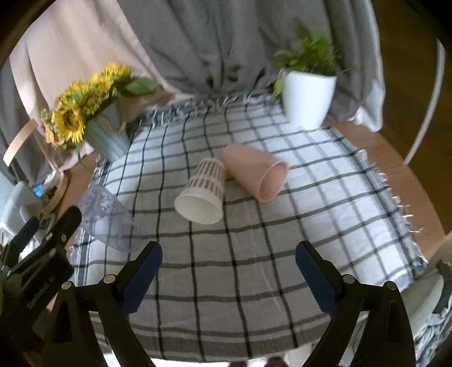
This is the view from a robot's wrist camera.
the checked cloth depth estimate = 20 cm
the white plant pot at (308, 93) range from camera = 31 cm
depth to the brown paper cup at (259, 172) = 24 cm
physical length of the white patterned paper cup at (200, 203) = 10 cm
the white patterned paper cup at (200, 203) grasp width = 6 cm
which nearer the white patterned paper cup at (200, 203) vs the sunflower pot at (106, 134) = The white patterned paper cup
